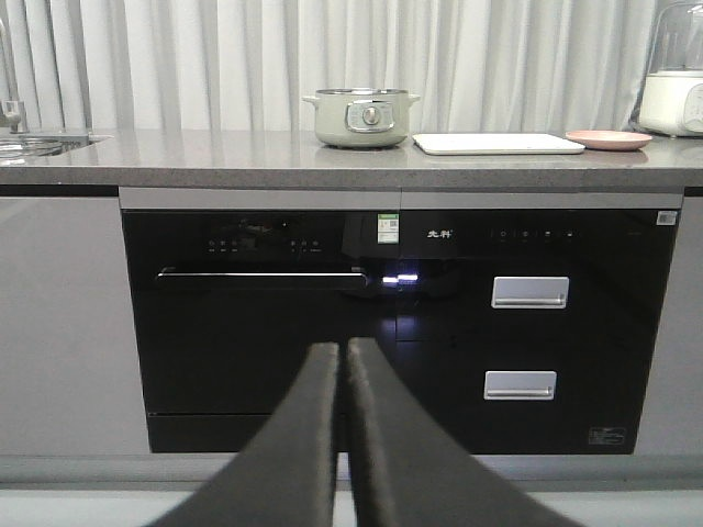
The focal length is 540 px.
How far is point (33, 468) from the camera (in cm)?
136.0
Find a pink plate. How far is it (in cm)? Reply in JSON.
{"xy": [599, 139], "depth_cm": 131.4}
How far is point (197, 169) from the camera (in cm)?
112.2
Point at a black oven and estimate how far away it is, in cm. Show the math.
Position in the image: (513, 317)
Edge pixels: (137, 331), (655, 331)
Apparent size = 655 − 137 = 518 px
Physical size ≈ 116.9 cm
Distance from the camera = focal length × physical size / apparent size = 540 × 116.9 / 518 = 121.9 cm
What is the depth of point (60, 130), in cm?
166.7
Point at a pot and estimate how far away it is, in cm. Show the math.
Position in the image: (359, 118)
Edge pixels: (315, 118), (408, 118)
Apparent size = 408 − 315 = 93 px
Physical size ≈ 22.9 cm
Distance from the camera = focal length × physical size / apparent size = 540 × 22.9 / 93 = 133.0 cm
